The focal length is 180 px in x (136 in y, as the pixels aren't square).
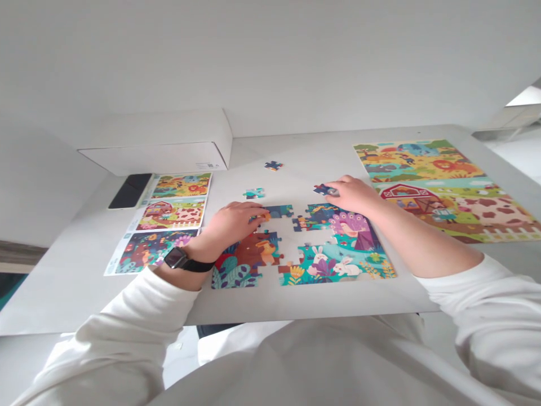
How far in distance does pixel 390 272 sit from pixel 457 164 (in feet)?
1.617

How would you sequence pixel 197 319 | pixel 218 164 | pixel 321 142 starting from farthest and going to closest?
pixel 321 142 → pixel 218 164 → pixel 197 319

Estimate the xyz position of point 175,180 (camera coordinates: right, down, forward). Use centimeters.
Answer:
(-28.6, -8.9, 55.7)

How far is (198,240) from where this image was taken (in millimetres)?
321

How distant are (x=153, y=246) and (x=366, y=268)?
463mm

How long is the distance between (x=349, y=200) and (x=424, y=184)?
0.890 feet

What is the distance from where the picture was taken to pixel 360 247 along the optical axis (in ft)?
1.196

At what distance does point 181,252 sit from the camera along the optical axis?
29.8 cm

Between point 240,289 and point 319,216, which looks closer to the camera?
point 240,289

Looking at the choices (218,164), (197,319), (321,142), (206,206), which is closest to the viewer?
(197,319)

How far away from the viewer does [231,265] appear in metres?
0.364

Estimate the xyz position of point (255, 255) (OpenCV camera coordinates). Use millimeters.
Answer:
(-30, 149, 375)

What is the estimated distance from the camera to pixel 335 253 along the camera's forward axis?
1.178 feet

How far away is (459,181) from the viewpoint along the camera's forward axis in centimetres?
46.3

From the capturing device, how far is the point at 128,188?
1.755ft

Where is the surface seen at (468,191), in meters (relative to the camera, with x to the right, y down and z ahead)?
(0.520, -0.039, 0.440)

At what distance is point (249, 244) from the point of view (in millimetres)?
393

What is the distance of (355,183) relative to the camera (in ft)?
1.269

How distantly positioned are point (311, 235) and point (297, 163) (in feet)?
1.020

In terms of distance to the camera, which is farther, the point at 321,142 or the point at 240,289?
the point at 321,142

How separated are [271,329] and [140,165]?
2.145 feet

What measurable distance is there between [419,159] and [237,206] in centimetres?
58.4

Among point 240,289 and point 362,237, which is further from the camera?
point 362,237
